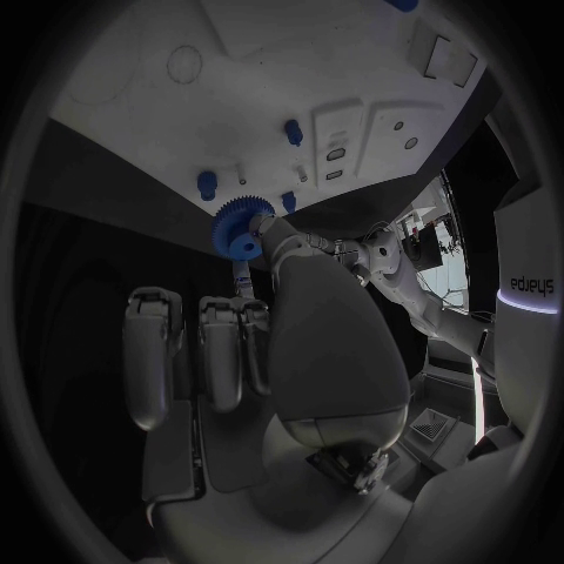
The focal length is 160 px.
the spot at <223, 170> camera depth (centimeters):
15.2
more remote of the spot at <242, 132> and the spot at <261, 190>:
spot at <261, 190>
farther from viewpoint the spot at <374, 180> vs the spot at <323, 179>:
spot at <374, 180>
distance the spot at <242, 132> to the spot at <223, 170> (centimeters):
4.6
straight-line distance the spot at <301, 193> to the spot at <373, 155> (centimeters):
12.0
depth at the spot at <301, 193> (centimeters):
23.8
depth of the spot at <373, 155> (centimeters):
16.9
